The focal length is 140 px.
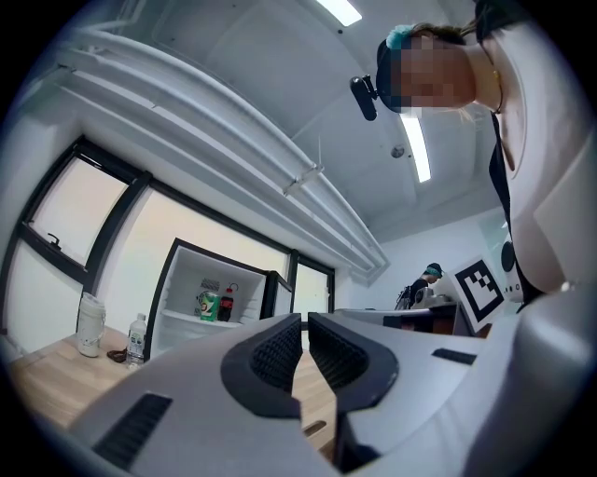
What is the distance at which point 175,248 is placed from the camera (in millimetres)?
388

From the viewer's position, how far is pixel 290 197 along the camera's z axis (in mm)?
1310

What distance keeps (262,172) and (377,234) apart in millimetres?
2857

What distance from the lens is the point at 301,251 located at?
69.13 inches

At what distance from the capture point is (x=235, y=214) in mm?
1182

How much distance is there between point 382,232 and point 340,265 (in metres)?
1.555

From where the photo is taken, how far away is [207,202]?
3.452ft

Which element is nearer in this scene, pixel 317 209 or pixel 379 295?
pixel 317 209

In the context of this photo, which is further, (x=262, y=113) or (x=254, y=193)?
(x=262, y=113)

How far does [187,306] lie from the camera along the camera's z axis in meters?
0.492

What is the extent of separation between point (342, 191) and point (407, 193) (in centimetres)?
138.3

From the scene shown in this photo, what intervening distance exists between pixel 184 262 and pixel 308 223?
1.290 meters

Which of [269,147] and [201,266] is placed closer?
[201,266]

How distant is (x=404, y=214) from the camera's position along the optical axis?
2.650 metres

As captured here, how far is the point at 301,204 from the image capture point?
1.395m

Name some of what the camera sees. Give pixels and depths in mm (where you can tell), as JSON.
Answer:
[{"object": "strip light", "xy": [414, 150], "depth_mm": 1280}, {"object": "cap", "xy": [435, 266]}]

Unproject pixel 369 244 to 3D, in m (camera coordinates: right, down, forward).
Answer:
(1.011, 0.072, 1.903)

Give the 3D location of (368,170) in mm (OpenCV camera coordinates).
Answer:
(1181, -1190, 2116)
